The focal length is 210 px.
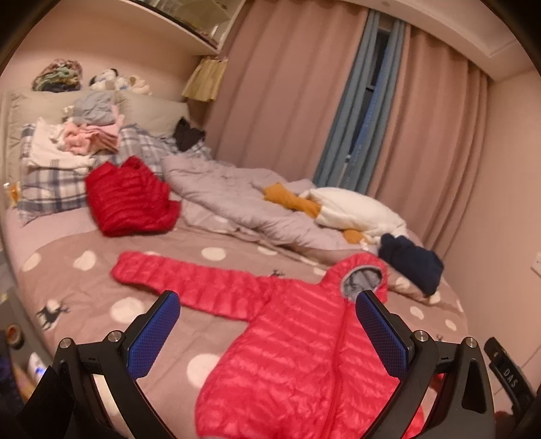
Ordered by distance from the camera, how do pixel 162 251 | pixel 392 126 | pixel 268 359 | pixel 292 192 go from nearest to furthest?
pixel 268 359 < pixel 162 251 < pixel 292 192 < pixel 392 126

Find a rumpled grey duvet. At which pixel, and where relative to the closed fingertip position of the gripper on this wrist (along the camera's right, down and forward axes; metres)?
(230, 199), offset (-0.162, -0.171, 0.721)

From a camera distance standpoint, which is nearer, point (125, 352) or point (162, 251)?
point (125, 352)

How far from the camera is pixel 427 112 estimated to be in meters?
0.978

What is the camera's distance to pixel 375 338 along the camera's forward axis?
83 millimetres

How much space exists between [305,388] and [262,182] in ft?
3.572

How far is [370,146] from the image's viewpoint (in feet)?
3.973

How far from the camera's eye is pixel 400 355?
6.0 cm

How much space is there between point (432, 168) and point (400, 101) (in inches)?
20.62

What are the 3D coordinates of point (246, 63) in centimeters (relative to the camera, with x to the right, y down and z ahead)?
(-18.0, -132.9, 124.4)

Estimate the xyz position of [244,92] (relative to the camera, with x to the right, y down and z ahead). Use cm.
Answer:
(-18.8, -107.9, 133.9)

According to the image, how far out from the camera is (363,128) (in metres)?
1.210

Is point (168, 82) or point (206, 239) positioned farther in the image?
point (168, 82)

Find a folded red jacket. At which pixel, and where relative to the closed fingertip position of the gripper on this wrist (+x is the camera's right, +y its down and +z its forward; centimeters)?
(130,199), offset (-41.3, -13.2, 38.7)

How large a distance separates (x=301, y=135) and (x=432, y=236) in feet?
4.156

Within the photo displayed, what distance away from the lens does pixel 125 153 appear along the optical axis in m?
0.671

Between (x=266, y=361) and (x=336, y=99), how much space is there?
1.511 m

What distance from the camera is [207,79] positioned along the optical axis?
123.2 centimetres

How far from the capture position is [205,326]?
343 millimetres
